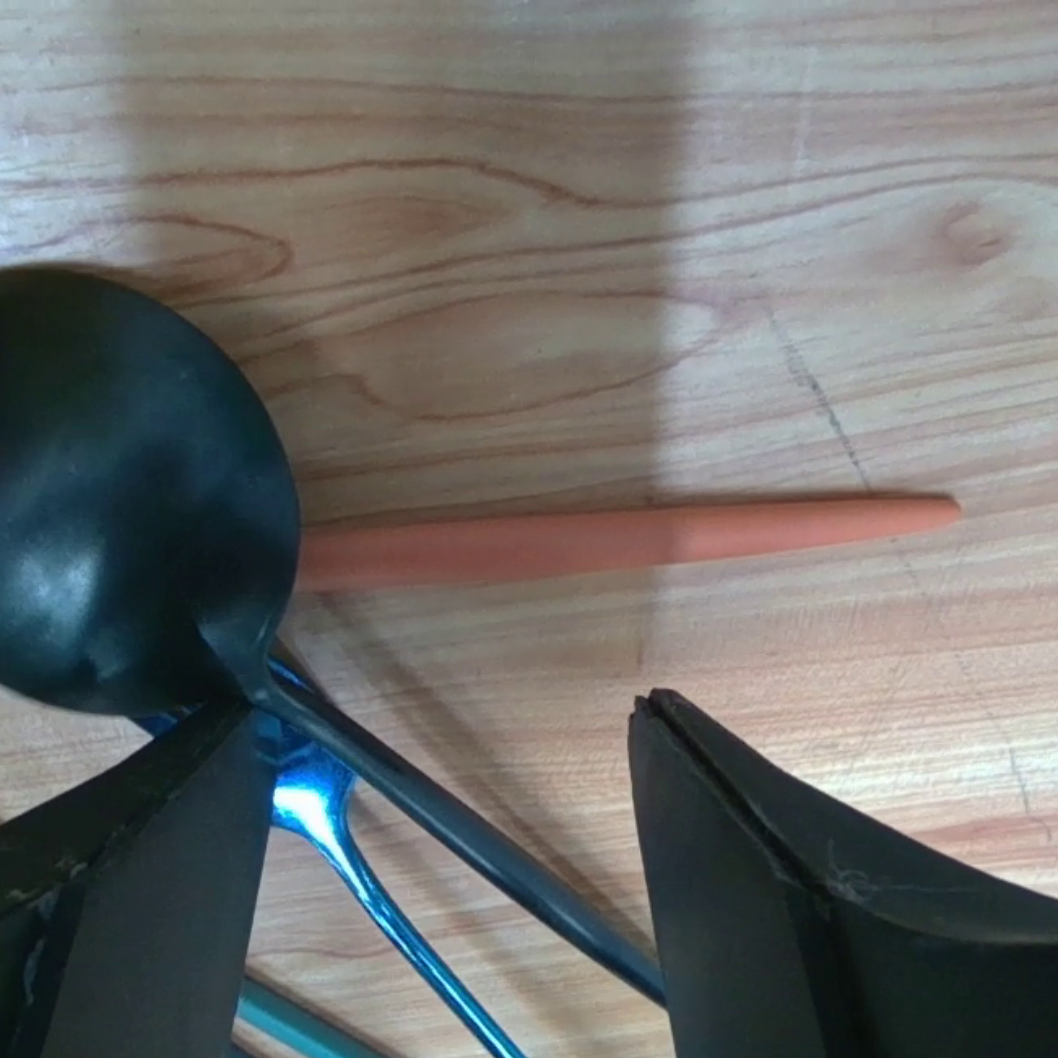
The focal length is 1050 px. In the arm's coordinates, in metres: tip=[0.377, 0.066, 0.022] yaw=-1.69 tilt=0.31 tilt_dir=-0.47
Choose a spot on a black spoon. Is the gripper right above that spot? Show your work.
Black spoon: at (82, 514)
Where the gripper would land: (439, 674)
Error right in the picture ≈ -0.041 m
Error up in the picture ≈ 0.039 m
Picture right, in the arm's axes = (cos(yaw), sin(yaw)) = (cos(-1.69), sin(-1.69)) = (-0.119, -0.993)
Picture up, in the arm's axes = (-sin(yaw), cos(yaw)) = (0.993, -0.119)
Move = error right · picture right + error up · picture up = -0.041 · (-0.119, -0.993) + 0.039 · (0.993, -0.119) = (0.044, 0.036) m
Target = tip + move = (0.377, 0.066) + (0.044, 0.036) = (0.421, 0.102) m
Distance to move = √(0.044² + 0.036²) = 0.057 m
Lined up (within 0.02 m)? 0.057 ≥ 0.02, so no
